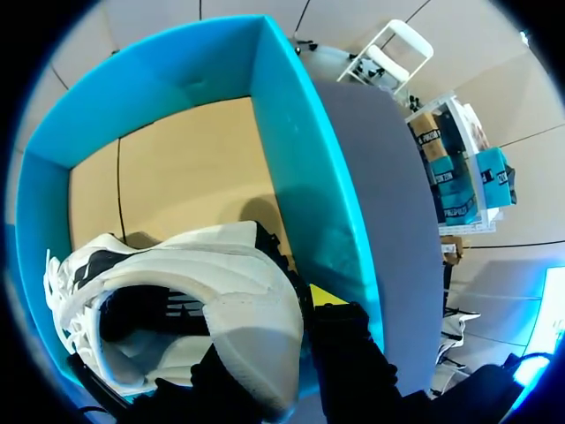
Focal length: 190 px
pixel [335, 68] z-depth	131.1 centimetres
measured depth of pixel [214, 84]	17.2 centimetres
camera distance difference pixel [390, 270] vs pixel [305, 93]	16.9 centimetres
camera depth of pixel [294, 72]	9.4 centimetres
pixel [395, 317] z distance from camera	26.0 centimetres
distance pixel [214, 84] to pixel [395, 317]	44.9 centimetres
